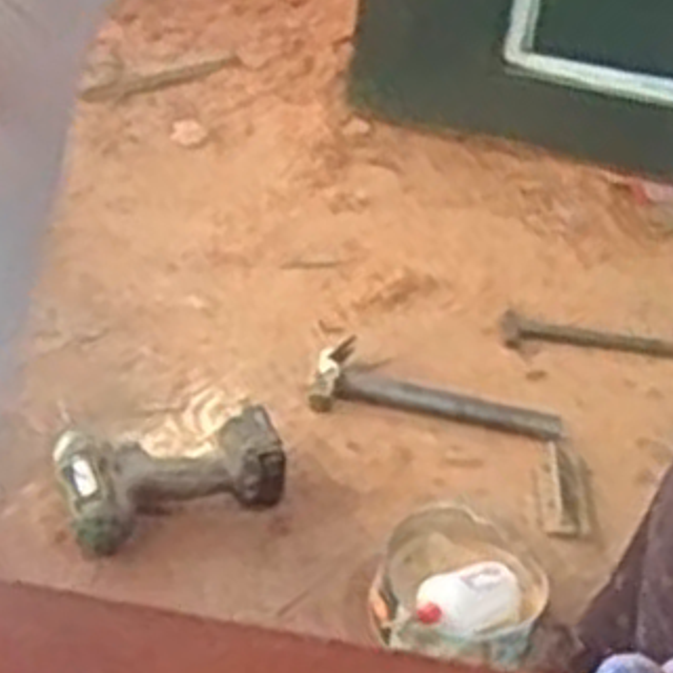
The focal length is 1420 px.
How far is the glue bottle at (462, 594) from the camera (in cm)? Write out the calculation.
Edges: (415, 615), (522, 587)
Real size ≈ 9.5 cm
Size in pixels = √((522 − 415)² + (615 − 587)²) = 111 px
Depth = focal length × real size ÷ size in pixels = 1420 × 9.5 ÷ 111 = 121.5 cm
